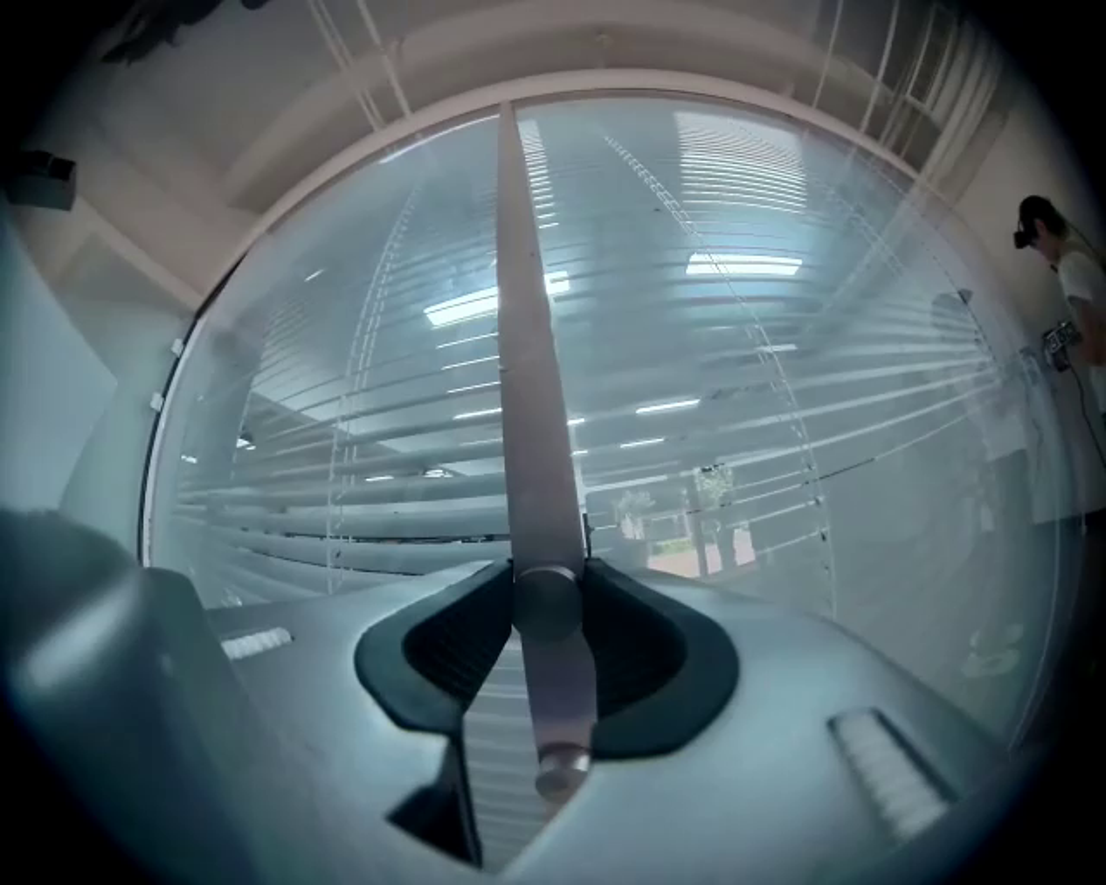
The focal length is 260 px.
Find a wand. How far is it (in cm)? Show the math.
Position in the image: (527, 434)
Edge pixels: (504, 457), (571, 451)
Size in pixels = √((571 - 504)² + (457 - 451)²) = 67 px
Real size ≈ 3.0 cm
Distance from the camera = focal length × real size / size in pixels = 260 × 3.0 / 67 = 11.6 cm
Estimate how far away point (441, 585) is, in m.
0.069
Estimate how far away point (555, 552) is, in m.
0.101
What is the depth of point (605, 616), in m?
0.078
